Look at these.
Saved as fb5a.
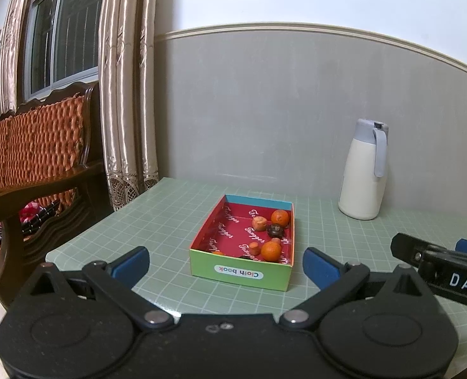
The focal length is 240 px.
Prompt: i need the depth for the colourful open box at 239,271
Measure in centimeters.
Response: approximately 35.4 cm

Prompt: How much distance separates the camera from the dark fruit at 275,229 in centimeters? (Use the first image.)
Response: approximately 49.6 cm

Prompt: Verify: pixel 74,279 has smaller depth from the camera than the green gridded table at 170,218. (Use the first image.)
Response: yes

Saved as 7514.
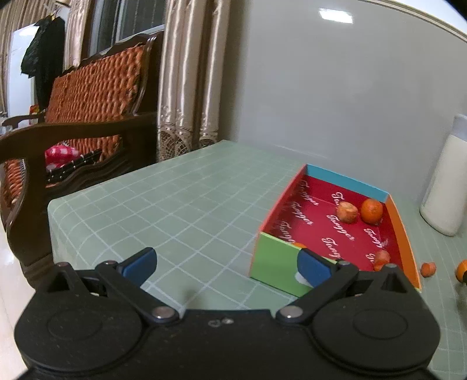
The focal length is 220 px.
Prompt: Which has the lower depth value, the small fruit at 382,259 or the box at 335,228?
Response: the small fruit

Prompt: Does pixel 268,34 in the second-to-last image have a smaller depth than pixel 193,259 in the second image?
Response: no

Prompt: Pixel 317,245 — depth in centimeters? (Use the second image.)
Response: approximately 25.8 cm

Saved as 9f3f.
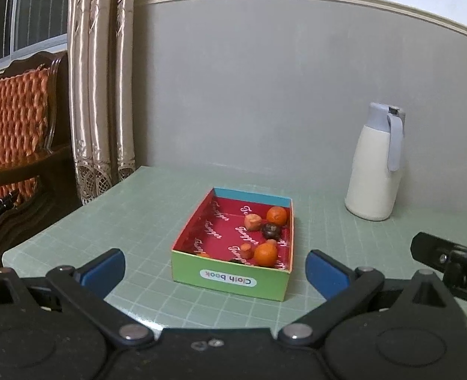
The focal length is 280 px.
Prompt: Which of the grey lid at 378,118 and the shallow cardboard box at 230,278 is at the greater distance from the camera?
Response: the grey lid

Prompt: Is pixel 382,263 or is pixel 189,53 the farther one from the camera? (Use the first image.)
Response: pixel 189,53

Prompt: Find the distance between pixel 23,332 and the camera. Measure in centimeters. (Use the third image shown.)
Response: approximately 4.6 cm

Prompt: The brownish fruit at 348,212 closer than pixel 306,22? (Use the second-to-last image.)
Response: yes

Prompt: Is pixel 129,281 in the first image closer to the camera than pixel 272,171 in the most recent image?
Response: yes

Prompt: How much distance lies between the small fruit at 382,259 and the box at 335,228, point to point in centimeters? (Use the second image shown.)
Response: approximately 9.4 cm

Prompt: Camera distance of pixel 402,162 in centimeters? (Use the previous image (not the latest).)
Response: approximately 43.4 cm

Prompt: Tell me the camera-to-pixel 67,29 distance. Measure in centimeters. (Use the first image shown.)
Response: approximately 94.1 cm

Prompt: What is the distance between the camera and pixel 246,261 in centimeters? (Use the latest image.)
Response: approximately 44.5 cm

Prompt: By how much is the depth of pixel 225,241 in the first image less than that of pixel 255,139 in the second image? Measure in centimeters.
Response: 17.6 cm

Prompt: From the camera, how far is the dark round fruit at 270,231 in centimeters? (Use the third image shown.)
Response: approximately 50.6 cm

